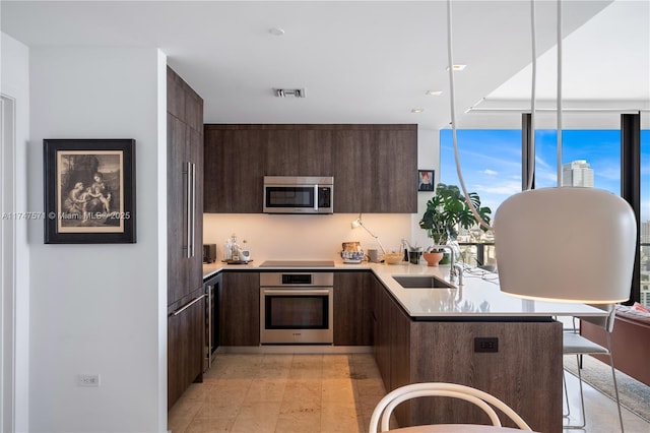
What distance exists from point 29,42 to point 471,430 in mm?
3127

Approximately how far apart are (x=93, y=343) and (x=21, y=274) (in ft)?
1.97

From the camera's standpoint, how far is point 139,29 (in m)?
2.36

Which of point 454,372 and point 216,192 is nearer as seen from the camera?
point 454,372

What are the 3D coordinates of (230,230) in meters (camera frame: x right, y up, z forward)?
(-1.17, -0.17, 5.16)

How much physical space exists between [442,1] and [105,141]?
2107 mm

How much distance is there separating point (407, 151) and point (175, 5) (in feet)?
10.7

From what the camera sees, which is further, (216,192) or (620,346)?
(216,192)

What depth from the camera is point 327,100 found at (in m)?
3.79

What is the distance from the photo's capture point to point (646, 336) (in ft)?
10.4

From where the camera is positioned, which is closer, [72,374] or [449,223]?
[72,374]

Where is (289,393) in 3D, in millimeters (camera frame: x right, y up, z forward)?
(-294, -1485, 3502)

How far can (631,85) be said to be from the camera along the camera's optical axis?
14.8ft

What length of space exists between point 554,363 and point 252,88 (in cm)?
287

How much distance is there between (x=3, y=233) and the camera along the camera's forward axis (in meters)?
2.52

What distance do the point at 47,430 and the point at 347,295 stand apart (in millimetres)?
2790

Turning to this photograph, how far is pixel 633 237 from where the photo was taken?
2.48 feet

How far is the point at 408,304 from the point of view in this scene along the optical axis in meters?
2.58

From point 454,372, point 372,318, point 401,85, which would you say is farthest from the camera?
point 372,318

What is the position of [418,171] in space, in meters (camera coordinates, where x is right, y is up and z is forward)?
(1.16, 0.56, 5.16)

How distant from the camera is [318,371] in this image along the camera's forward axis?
4.02m

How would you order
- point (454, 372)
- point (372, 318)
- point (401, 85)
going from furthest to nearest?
1. point (372, 318)
2. point (401, 85)
3. point (454, 372)

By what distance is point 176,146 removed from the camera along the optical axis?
9.88 ft
